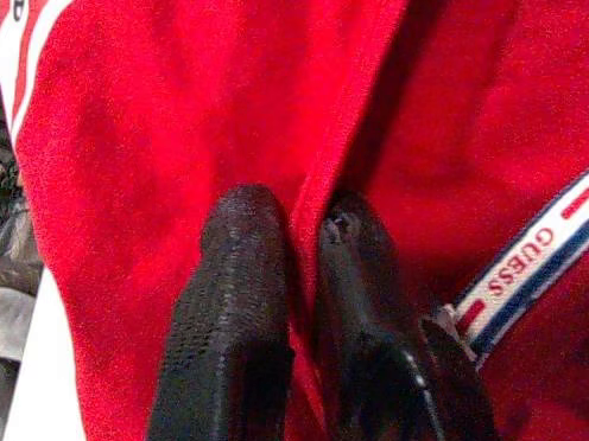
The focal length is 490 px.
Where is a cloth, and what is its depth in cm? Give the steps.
Location: (126, 51)
Edge pixels: (21, 170), (584, 170)
Apparent size = 584 - 21 = 563 px
Real size ≈ 12.6 cm
Distance from the camera = focal length * real size / apparent size = 490 * 12.6 / 563 = 11.0 cm
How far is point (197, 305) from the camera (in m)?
0.065
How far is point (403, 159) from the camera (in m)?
0.100
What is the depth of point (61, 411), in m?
0.354
